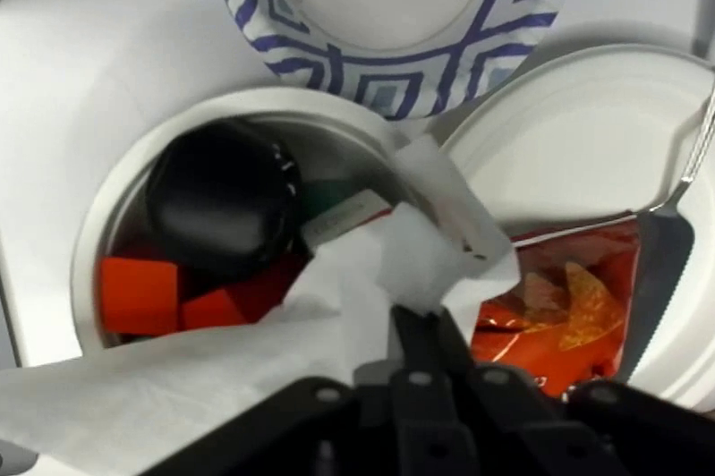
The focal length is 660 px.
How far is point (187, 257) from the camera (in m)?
0.225
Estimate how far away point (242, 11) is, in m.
0.242
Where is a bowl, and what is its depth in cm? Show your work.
Position in the image: (399, 30)
Edges: (245, 36), (543, 36)
Span in the image = 543 - 245 = 298 px
Real span ≈ 12.1 cm
Depth = focal length * real span / span in the image = 660 * 12.1 / 298 = 26.8 cm
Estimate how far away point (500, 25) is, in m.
0.272
